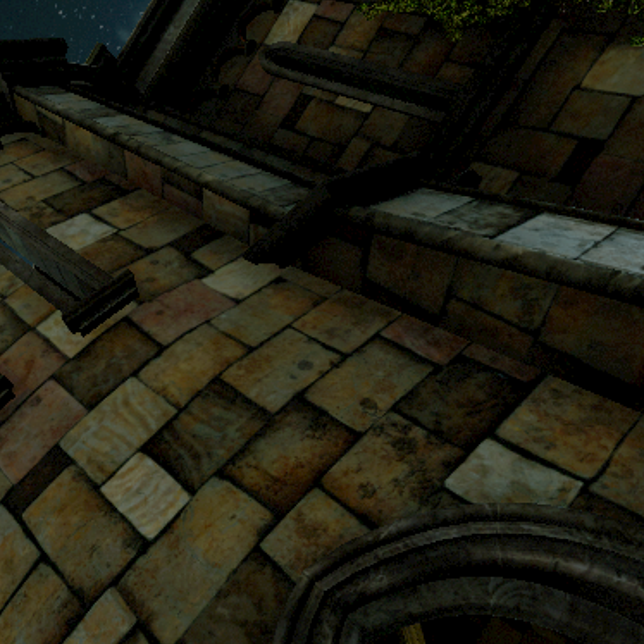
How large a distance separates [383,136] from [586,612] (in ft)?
15.2

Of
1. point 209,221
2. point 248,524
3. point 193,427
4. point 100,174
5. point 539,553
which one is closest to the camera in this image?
point 539,553

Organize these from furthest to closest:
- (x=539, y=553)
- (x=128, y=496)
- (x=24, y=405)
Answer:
(x=24, y=405) → (x=128, y=496) → (x=539, y=553)

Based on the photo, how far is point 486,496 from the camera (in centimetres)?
231

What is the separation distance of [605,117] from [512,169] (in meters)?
0.72

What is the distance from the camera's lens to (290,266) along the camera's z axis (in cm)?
387

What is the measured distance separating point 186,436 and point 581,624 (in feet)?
6.22

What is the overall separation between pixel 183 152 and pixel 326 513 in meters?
3.40

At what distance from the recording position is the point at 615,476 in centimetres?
240

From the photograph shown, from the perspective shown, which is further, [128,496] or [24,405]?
[24,405]

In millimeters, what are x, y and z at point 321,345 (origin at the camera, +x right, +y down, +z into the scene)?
(-20, 150, 3160)

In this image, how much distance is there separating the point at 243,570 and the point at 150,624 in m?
0.46

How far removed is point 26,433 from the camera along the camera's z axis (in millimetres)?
2919

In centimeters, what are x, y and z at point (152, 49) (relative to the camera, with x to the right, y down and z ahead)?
(-220, -337, 741)

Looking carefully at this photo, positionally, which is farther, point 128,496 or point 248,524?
point 128,496

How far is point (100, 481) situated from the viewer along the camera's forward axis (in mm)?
2608

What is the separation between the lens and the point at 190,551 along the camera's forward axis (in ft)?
7.46

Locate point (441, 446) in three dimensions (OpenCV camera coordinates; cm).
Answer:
(54, 59, 254)

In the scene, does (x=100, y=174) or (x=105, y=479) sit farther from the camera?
(x=100, y=174)

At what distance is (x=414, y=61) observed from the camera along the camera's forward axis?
234 inches

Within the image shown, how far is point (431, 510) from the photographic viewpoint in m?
2.18

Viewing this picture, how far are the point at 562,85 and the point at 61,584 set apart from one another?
525 cm

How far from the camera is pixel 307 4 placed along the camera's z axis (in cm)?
677
